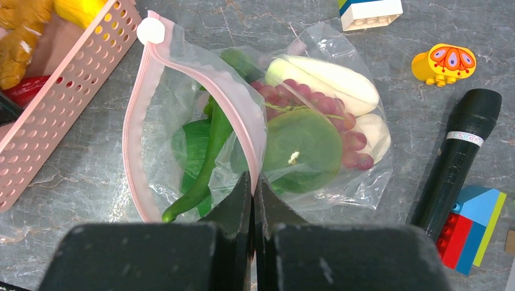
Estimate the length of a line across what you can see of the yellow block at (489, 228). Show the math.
Actual size ≈ 9.5 cm
Endpoints: (475, 265), (503, 193)
Apparent size = √((503 − 475)² + (265 − 193)²) = 77 px
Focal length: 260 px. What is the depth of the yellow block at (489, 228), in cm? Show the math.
Distance from the camera = focal length × actual size / apparent size = 260 × 9.5 / 77 = 32.1 cm
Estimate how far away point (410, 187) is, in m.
0.343
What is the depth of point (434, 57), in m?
0.318
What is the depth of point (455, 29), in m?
0.356
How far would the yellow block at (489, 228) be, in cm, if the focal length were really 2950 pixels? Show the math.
Distance from the camera = focal length × actual size / apparent size = 2950 × 9.5 / 77 = 364.0 cm
